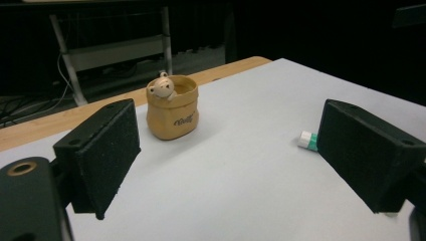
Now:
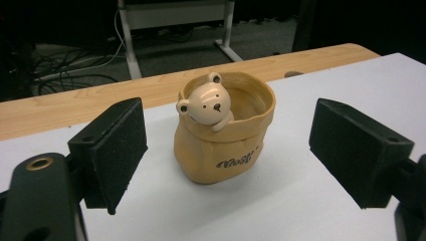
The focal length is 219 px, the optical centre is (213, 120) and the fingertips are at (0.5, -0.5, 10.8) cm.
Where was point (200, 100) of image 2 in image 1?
[159, 85]
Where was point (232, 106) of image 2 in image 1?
[175, 89]
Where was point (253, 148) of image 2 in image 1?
[192, 111]
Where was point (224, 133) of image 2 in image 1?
[174, 102]
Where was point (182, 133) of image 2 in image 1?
[151, 109]
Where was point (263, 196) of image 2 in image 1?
[205, 139]
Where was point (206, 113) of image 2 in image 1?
[163, 90]
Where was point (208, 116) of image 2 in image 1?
[164, 91]
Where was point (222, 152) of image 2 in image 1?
[175, 114]
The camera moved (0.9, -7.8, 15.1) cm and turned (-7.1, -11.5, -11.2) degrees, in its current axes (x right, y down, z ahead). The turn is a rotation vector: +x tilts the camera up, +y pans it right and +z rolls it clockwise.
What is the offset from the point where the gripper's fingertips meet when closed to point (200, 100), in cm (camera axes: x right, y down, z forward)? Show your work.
In image 1: (159, 85)
Lens distortion: small
With the camera's turn undone = (159, 85) rotated by (7.1, 11.5, 11.2) degrees = (213, 52)
Shift in y = 52 - 100 = -48 px
Pixels from centre = 52 - 120 = -68 px
Depth = (focal length × move down - pixels from centre × move ahead) / shift = (219 × (-7.8) - (-68) × 15.1) / (-48) = (-1708.2 - (-1026.8)) / (-48) = -681.4 / (-48) = 14.2 cm
Right of the camera = (x - centre x) × depth / focal length = (200 - 213) × 14.2 / 219 = -0.8 cm
Down from the camera = (y - centre y) × depth / focal length = (100 - 120) × 14.2 / 219 = -1.3 cm
Offset = (right, down, depth) - fingertips = (-0.8, -1.3, 14.2) - (0.5, -0.5, 10.8) = (-1.3, -0.8, 3.4) cm
Between the fingers? no
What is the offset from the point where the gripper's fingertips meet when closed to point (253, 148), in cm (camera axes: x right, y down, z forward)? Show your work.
In image 1: (192, 111)
Lens distortion: small
With the camera's turn undone = (192, 111) rotated by (7.1, 11.5, 11.2) degrees = (241, 84)
Shift in y = 84 - 148 = -64 px
Pixels from centre = 84 - 120 = -36 px
Depth = (focal length × move down - pixels from centre × move ahead) / shift = (219 × (-7.8) - (-36) × 15.1) / (-64) = (-1708.2 - (-543.6)) / (-64) = -1164.6 / (-64) = 18.2 cm
Right of the camera = (x - centre x) × depth / focal length = (253 - 213) × 18.2 / 219 = 3.3 cm
Down from the camera = (y - centre y) × depth / focal length = (148 - 120) × 18.2 / 219 = 2.3 cm
Offset = (right, down, depth) - fingertips = (3.3, 2.3, 18.2) - (0.5, -0.5, 10.8) = (2.8, 2.8, 7.4) cm
Between the fingers? no
